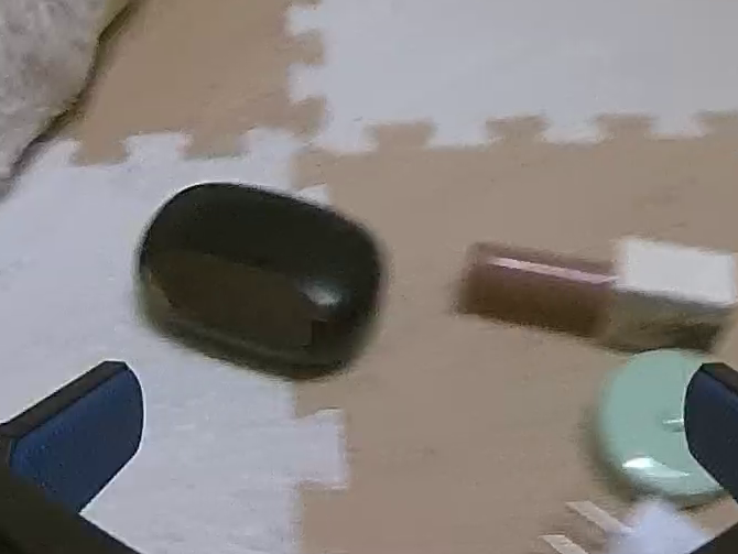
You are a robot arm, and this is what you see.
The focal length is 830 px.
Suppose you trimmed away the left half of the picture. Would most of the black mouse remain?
no

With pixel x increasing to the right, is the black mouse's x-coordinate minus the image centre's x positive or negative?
negative

